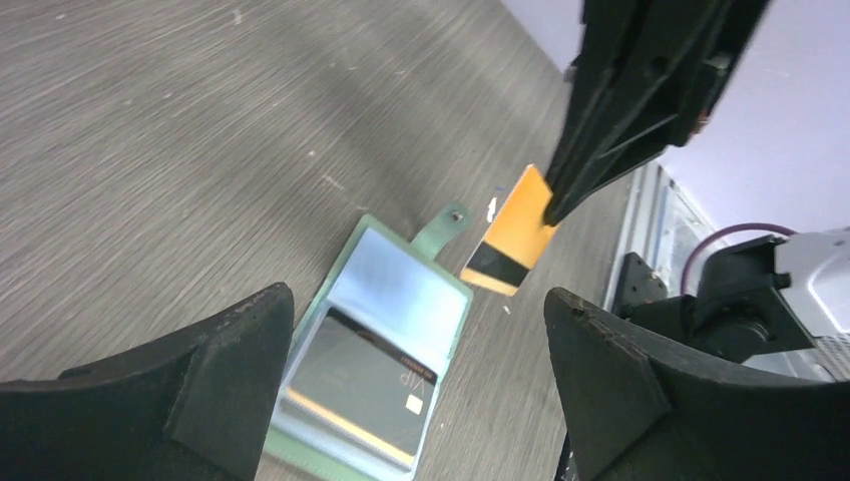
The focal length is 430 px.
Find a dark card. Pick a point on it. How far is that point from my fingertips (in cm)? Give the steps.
Where the fingertips would meet: pixel (417, 295), depth: about 14.9 cm
Dark card: pixel (361, 386), depth: about 24.6 cm
Ahead = object depth - fingertip depth = 24.6 - 14.9 = 9.7 cm
Right of the fingertips: about -3.4 cm
Down from the fingertips: about 6.4 cm
Straight-line distance = sqrt(ahead^2 + right^2 + down^2) = sqrt(9.7^2 + (-3.4)^2 + 6.4^2) = 12.1 cm
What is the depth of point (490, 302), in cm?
34.7
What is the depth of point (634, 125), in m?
0.208
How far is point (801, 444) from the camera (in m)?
0.051
